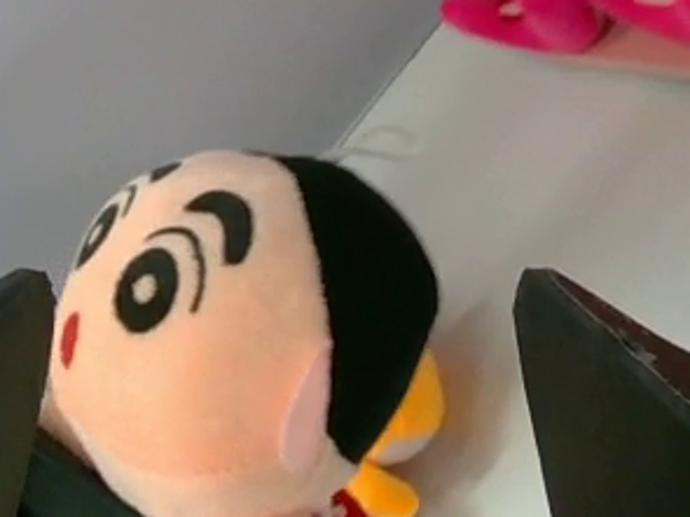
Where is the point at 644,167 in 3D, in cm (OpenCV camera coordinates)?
(18.4, -5.7, 57.0)

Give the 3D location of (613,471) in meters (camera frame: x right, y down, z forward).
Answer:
(0.030, 0.024, 0.108)

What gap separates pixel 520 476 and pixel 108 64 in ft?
1.523

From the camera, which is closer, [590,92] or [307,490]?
[307,490]

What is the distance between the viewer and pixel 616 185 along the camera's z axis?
0.581 meters

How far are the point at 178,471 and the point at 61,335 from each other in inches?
1.97

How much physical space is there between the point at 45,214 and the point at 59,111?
105 mm

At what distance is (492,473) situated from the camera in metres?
0.572

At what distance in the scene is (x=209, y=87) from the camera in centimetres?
80.6

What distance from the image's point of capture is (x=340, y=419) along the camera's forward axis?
223 millimetres

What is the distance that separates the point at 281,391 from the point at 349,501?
383 mm

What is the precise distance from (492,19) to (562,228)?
5.71 inches

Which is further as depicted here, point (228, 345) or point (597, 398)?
point (228, 345)

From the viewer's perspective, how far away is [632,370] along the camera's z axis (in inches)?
4.03

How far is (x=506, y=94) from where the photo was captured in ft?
2.242

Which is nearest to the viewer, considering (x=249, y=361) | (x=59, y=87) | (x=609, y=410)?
(x=609, y=410)

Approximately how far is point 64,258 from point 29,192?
0.265 feet

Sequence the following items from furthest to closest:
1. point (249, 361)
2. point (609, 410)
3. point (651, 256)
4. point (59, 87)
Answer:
point (59, 87), point (651, 256), point (249, 361), point (609, 410)

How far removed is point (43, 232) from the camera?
2.731 feet

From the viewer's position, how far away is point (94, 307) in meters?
0.235

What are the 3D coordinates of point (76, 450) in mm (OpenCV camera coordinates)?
(-81, 57, 280)

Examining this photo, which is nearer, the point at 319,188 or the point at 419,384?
the point at 319,188

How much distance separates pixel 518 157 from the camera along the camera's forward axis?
0.650 m
